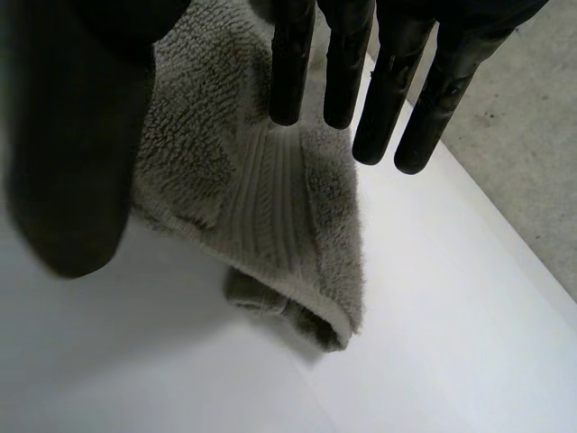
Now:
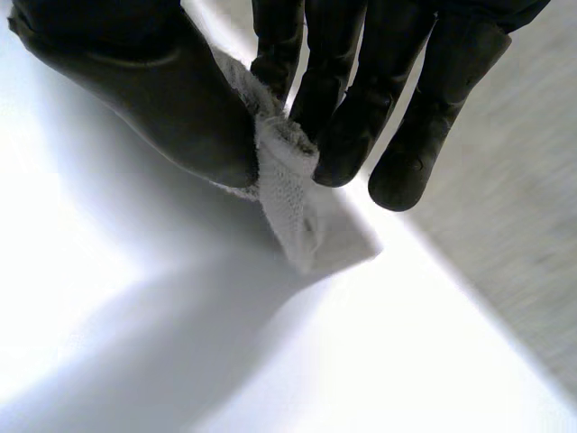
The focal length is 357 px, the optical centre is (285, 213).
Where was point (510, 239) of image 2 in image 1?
[576, 191]
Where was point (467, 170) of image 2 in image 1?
[537, 121]
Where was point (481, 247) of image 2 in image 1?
[543, 199]
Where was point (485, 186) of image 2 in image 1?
[555, 137]
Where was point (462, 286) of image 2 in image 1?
[518, 238]
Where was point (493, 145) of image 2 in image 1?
[570, 94]
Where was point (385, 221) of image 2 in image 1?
[449, 168]
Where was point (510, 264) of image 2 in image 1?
[572, 217]
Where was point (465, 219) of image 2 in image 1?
[529, 171]
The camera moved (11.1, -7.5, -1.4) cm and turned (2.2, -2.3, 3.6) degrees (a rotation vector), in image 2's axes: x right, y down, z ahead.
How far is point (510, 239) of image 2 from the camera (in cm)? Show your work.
Match in image 1: (576, 191)
Lens distortion: small
With the camera's turn undone = (576, 191) rotated by (-2.2, 2.3, -3.6) degrees = (598, 185)
Disparity in x = 598 - 510 = 88 px
Pixels from centre = 598 - 285 = 313 px
Depth = (focal length · move right - pixels from centre · move ahead) / disparity = (357 · 11.1 - 313 · (-1.4)) / 88 = (3962.7 - (-438.2)) / 88 = 4400.9 / 88 = 50.0 cm
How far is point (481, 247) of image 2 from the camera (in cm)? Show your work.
Match in image 1: (543, 199)
Lens distortion: small
With the camera's turn undone = (543, 199) rotated by (-2.2, 2.3, -3.6) degrees = (564, 195)
Disparity in x = 564 - 481 = 83 px
Pixels from centre = 564 - 285 = 279 px
Depth = (focal length · move right - pixels from centre · move ahead) / disparity = (357 · 11.1 - 279 · (-1.4)) / 83 = (3962.7 - (-390.6)) / 83 = 4353.3 / 83 = 52.4 cm
